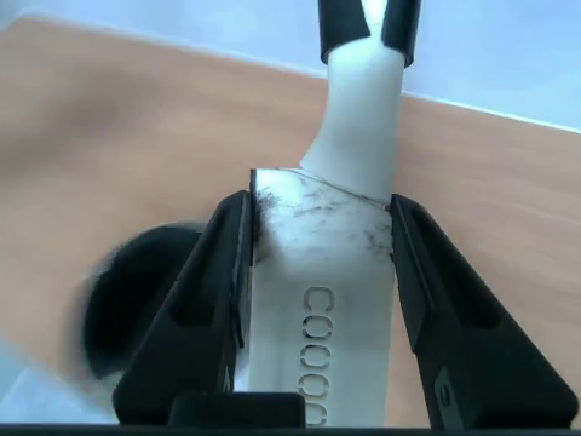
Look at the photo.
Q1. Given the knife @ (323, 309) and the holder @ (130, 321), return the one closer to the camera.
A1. The knife

